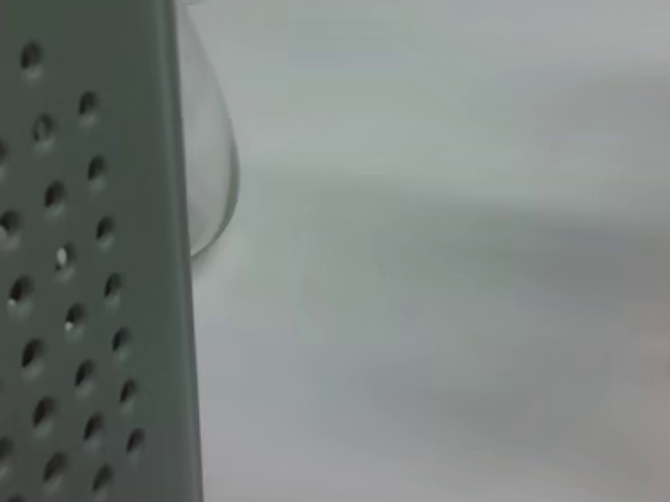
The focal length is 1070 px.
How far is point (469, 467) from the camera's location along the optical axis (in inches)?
10.51

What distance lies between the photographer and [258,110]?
1.601 feet

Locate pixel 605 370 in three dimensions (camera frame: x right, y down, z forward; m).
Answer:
(0.074, 0.033, 0.301)

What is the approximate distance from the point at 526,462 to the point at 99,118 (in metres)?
0.155

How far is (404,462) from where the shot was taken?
0.882 feet

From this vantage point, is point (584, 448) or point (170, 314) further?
point (584, 448)

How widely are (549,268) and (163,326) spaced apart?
0.194m

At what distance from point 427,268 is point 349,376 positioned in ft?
0.216

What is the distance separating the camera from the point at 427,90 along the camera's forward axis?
0.500 m

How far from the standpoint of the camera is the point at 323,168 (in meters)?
0.427

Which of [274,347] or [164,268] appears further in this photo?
[274,347]

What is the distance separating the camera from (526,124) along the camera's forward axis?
460 millimetres

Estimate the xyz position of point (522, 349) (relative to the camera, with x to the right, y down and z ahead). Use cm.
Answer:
(5.3, 2.8, 31.1)

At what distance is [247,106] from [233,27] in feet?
0.428

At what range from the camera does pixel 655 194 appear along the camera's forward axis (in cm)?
39.6

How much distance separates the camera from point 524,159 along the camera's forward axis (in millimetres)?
427

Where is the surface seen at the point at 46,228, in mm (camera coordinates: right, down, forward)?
(-40, -3, 149)

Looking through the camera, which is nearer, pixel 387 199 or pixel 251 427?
pixel 251 427

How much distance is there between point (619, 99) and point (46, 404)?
37.6cm

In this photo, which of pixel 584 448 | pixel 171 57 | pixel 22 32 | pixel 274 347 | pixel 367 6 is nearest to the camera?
pixel 22 32

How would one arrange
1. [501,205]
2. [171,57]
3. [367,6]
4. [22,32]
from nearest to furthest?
[22,32] → [171,57] → [501,205] → [367,6]

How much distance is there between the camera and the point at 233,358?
1.020ft

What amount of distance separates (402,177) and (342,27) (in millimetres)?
205
